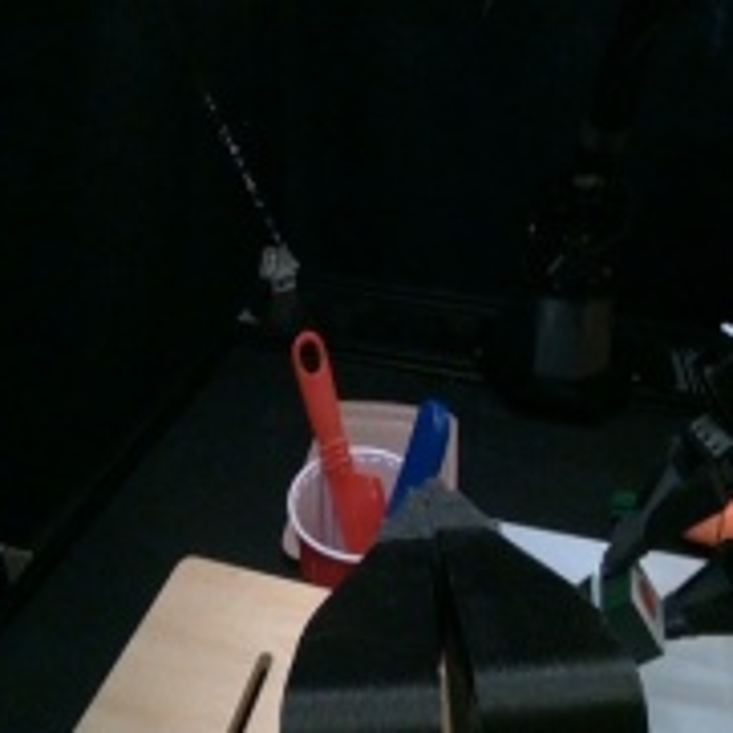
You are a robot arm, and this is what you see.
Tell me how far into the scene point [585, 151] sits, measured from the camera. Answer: 63.4 cm
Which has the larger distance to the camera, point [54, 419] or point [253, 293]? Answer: point [253, 293]
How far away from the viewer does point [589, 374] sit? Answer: 66.1 cm
